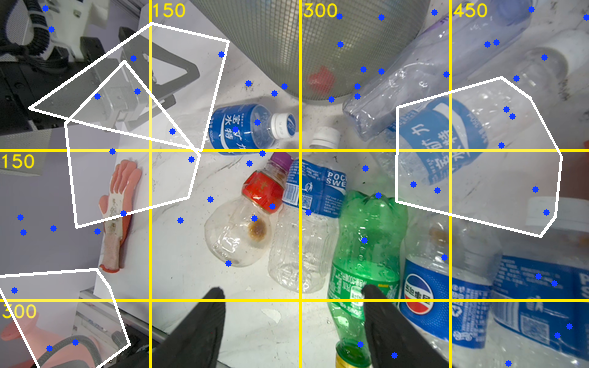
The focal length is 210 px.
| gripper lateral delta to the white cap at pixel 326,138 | right: 0.041 m |
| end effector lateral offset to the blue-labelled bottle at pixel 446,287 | right: 0.114 m |
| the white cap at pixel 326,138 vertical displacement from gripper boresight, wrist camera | up: 0.023 m |
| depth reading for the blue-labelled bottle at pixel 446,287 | 0.149 m |
